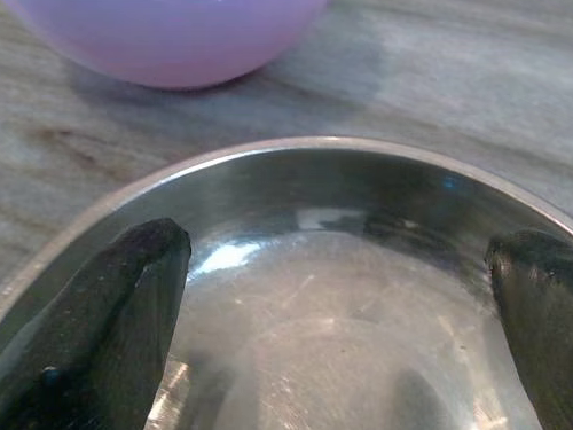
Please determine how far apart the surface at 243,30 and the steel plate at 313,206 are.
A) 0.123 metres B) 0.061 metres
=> B
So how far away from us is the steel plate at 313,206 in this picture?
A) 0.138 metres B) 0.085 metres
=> A
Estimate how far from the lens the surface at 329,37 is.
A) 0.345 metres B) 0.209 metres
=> B
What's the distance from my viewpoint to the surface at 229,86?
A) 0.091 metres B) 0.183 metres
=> B
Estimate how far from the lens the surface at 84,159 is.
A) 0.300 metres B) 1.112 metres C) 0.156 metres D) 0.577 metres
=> C
